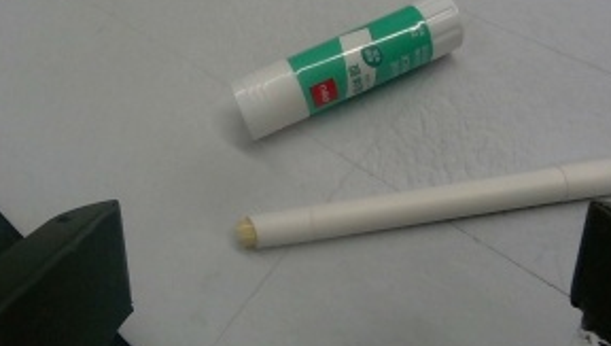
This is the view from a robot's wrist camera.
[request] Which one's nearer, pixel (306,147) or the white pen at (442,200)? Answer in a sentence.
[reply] Between pixel (306,147) and the white pen at (442,200), the lens is nearest to the white pen at (442,200).
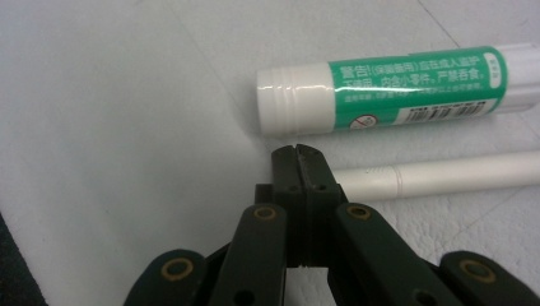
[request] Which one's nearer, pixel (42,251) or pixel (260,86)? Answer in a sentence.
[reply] Between pixel (42,251) and pixel (260,86), the lens is nearest to pixel (260,86).
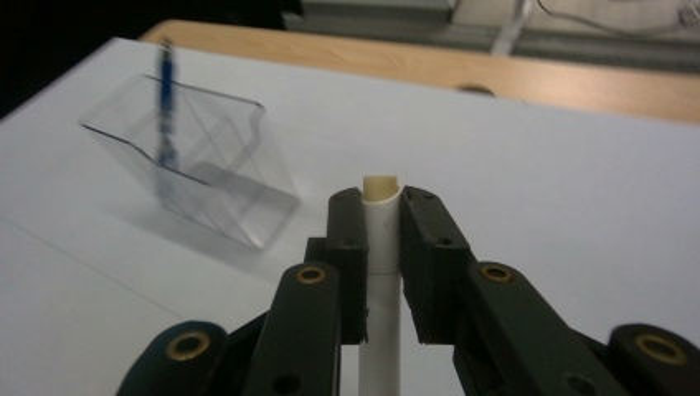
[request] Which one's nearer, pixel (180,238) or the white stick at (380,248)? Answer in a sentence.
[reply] Between pixel (180,238) and the white stick at (380,248), the lens is nearest to the white stick at (380,248).
